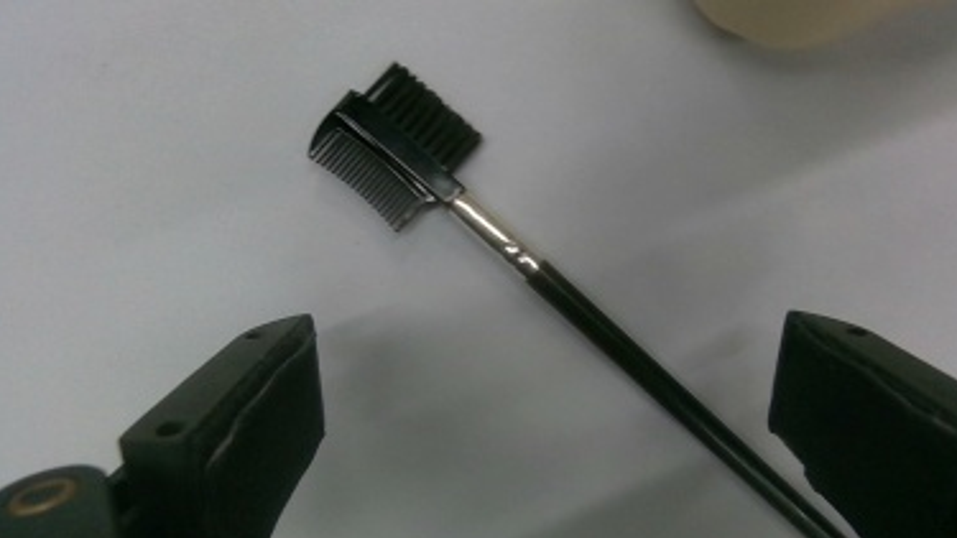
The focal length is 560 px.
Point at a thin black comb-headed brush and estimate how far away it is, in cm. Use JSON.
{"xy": [391, 141], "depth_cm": 10.8}
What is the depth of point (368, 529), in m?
0.117
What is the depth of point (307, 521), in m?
0.117
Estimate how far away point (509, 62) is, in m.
0.111
